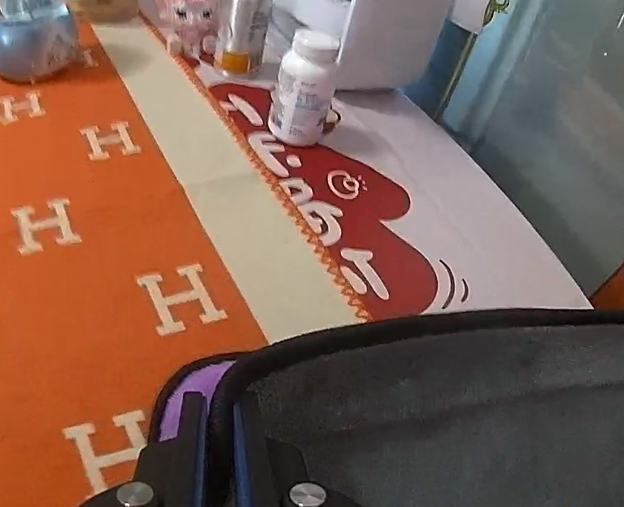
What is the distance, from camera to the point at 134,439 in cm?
21.1

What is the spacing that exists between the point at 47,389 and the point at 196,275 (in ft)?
0.397

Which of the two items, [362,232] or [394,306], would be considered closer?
[394,306]

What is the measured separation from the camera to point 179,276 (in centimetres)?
28.7

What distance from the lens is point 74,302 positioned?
0.826 ft

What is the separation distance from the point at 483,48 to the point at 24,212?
63.3 centimetres

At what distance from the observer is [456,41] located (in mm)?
502

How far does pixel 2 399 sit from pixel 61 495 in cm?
6.5

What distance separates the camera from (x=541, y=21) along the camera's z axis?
0.523 metres

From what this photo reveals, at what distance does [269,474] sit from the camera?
0.263ft

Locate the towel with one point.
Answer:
[449, 440]

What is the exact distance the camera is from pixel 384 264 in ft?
1.143

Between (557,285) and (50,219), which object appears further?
(557,285)

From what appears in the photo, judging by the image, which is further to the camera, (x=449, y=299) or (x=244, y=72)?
(x=244, y=72)

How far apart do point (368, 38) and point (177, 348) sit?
371 millimetres

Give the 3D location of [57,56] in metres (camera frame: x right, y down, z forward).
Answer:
(-0.252, -0.215, 0.391)

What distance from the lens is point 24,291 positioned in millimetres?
244

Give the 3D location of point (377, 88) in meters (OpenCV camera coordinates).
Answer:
(0.086, -0.199, 0.527)
